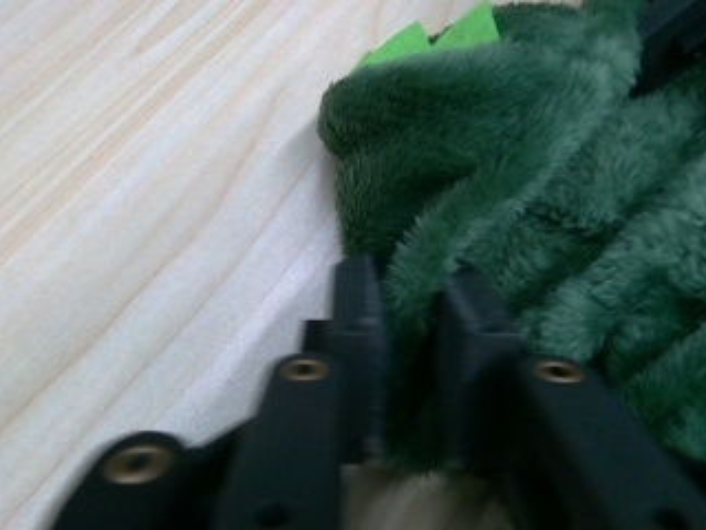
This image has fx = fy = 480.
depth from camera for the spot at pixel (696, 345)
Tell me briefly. 7.6cm, roughly.
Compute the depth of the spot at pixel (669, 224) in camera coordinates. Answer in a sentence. The camera is 8.6cm from the spot at pixel (669, 224).
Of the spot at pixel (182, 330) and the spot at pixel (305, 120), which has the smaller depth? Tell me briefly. the spot at pixel (182, 330)
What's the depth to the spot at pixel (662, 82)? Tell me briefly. Depth: 11.9cm.
